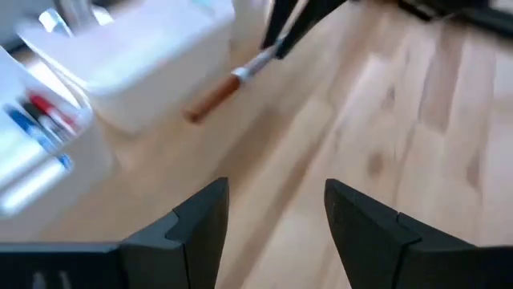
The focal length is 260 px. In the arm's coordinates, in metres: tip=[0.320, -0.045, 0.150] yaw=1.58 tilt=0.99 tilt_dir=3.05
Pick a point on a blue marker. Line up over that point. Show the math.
Blue marker: at (24, 121)
Spot straight below the gripper: (244, 268)
Gap right in the picture ≈ -0.250 m
Gap up in the picture ≈ 0.140 m
Picture right, in the arm's axes = (cos(yaw), sin(yaw)) = (cos(1.58), sin(1.58)) = (-0.009, 1.000)
Picture up, in the arm's axes = (-sin(yaw), cos(yaw)) = (-1.000, -0.009)
Move = gap right · picture right + gap up · picture up = -0.250 · (-0.009, 1.000) + 0.140 · (-1.000, -0.009) = (-0.138, -0.251) m
New position = tip + move = (0.320, -0.045) + (-0.138, -0.251) = (0.182, -0.296) m
Distance to move = √((-0.138)² + (-0.251)²) = 0.286 m
Lined up before the move (within 0.02 m)? 0.286 ≥ 0.02, so no
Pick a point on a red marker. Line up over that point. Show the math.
Red marker: at (61, 119)
Spot straight below the gripper: (244, 268)
Gap right in the picture ≈ -0.212 m
Gap up in the picture ≈ 0.145 m
Picture right, in the arm's axes = (cos(yaw), sin(yaw)) = (cos(1.58), sin(1.58)) = (-0.009, 1.000)
Picture up, in the arm's axes = (-sin(yaw), cos(yaw)) = (-1.000, -0.009)
Move = gap right · picture right + gap up · picture up = -0.212 · (-0.009, 1.000) + 0.145 · (-1.000, -0.009) = (-0.143, -0.213) m
New position = tip + move = (0.320, -0.045) + (-0.143, -0.213) = (0.177, -0.258) m
Distance to move = √((-0.143)² + (-0.213)²) = 0.257 m
Lined up before the move (within 0.02 m)? 0.257 ≥ 0.02, so no
